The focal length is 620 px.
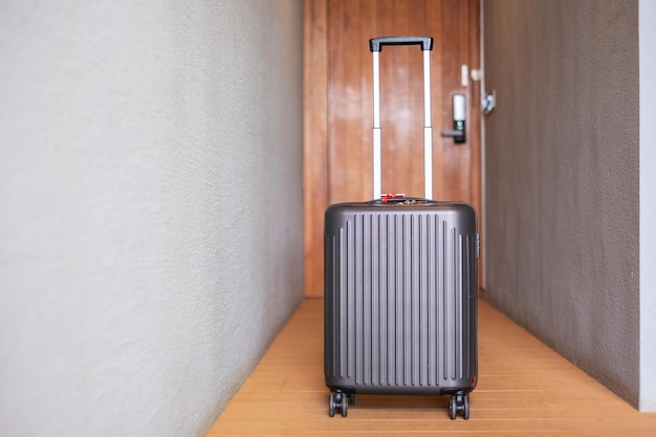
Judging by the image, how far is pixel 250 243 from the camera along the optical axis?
2.02 metres

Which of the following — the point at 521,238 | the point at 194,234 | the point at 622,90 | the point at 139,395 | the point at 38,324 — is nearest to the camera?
the point at 38,324

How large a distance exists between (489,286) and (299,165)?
1.24 m

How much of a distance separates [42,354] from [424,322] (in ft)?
3.16

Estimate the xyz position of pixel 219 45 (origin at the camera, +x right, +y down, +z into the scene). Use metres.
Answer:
(-0.28, -0.44, 1.59)

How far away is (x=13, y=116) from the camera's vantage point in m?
0.69

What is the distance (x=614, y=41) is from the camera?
1.69 m

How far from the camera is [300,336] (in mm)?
2543

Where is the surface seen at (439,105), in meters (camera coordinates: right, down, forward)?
(0.66, -0.67, 3.64)

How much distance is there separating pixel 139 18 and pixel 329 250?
2.40 feet

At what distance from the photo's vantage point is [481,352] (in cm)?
222

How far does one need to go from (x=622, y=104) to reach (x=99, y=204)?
1365mm

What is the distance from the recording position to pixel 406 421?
1499 millimetres

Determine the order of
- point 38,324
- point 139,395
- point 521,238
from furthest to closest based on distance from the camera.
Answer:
point 521,238, point 139,395, point 38,324

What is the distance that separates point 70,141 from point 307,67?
9.75ft

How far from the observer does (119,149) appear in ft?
3.14

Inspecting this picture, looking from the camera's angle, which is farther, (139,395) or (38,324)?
(139,395)

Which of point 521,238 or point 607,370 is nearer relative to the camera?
point 607,370

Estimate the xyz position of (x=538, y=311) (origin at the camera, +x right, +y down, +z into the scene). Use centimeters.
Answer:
(84, 37, 246)

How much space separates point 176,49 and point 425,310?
83 centimetres

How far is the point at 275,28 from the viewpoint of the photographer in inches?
100.0

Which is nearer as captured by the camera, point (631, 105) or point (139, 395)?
point (139, 395)

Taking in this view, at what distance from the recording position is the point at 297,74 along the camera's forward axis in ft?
10.9
